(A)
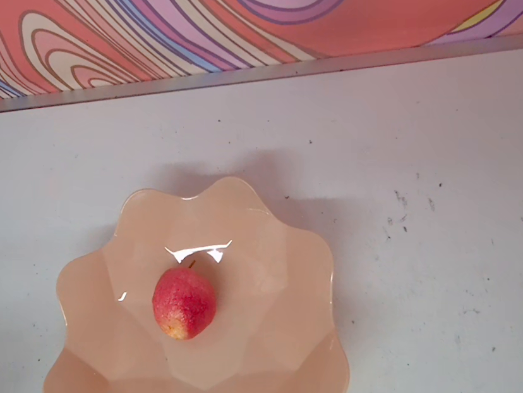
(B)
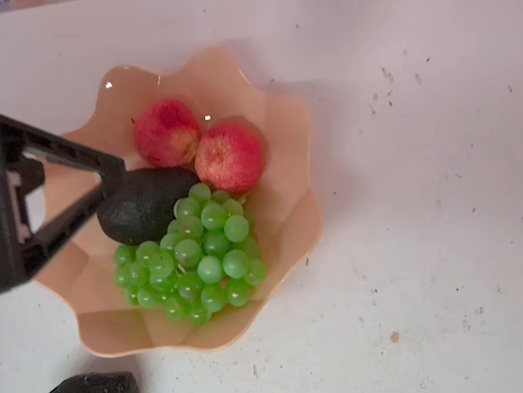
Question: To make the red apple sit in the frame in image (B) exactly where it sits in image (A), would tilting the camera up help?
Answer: Yes.

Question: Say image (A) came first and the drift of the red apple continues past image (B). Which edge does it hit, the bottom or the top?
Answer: The top.

